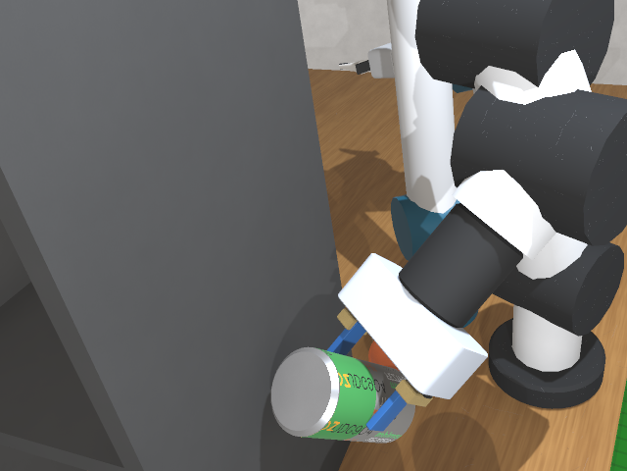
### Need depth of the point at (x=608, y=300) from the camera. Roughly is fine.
67 centimeters

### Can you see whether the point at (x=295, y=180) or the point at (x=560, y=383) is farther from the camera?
The point at (x=560, y=383)

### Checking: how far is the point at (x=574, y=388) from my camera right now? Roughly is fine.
69 centimeters

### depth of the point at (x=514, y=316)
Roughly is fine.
72 centimeters

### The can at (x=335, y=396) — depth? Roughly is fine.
45 centimeters

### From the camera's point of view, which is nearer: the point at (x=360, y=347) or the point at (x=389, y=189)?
The point at (x=360, y=347)

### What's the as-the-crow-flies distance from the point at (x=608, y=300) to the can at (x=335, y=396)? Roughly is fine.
38 centimeters

